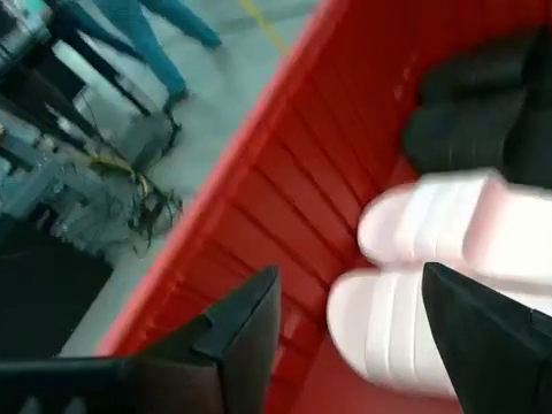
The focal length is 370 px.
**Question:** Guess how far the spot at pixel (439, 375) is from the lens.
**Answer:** ~253 millimetres

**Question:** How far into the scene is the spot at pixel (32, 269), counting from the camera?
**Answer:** ~1870 millimetres

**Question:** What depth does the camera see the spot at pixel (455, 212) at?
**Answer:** ~303 millimetres

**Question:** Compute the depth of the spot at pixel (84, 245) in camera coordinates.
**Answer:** ~2329 millimetres

